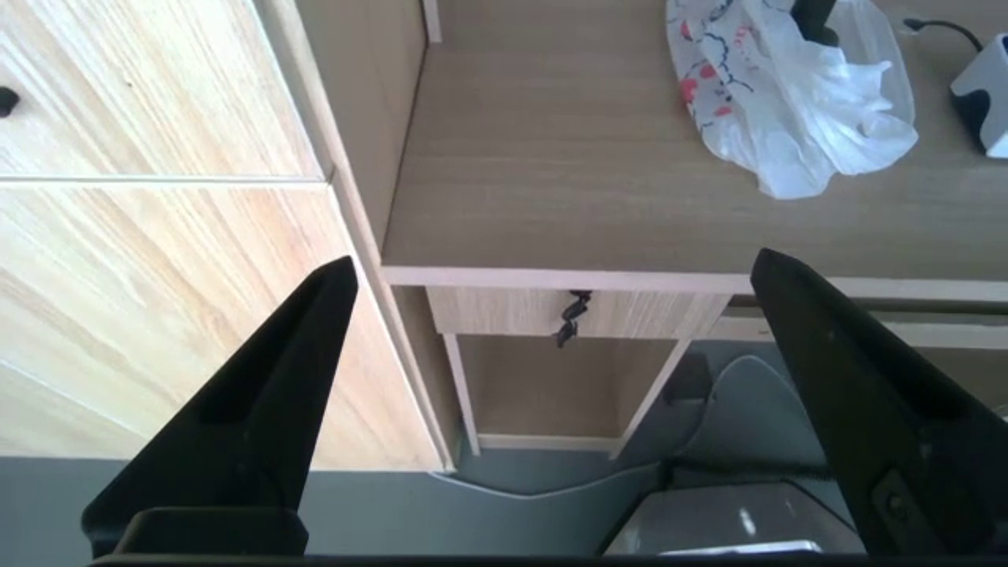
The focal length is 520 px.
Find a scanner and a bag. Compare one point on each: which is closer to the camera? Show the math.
Scanner: at (983, 95), depth ≈ 50.7 cm
Bag: at (788, 95), depth ≈ 41.5 cm
Compare the depths: 41.5 < 50.7
Answer: bag
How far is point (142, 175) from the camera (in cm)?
32.5
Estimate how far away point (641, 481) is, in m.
1.002
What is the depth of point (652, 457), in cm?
102.5
